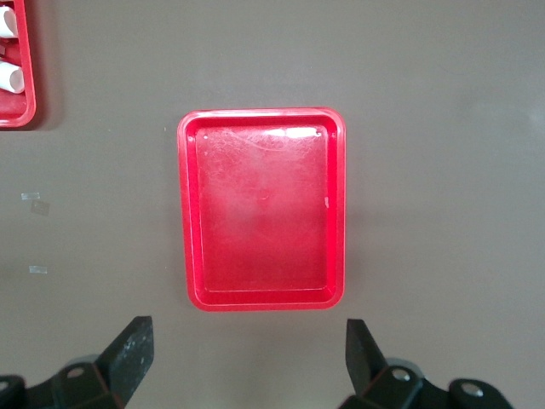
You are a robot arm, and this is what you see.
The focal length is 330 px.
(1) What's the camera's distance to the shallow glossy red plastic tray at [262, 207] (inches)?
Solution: approximately 22.2 inches
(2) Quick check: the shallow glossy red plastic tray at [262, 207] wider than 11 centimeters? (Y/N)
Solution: Y
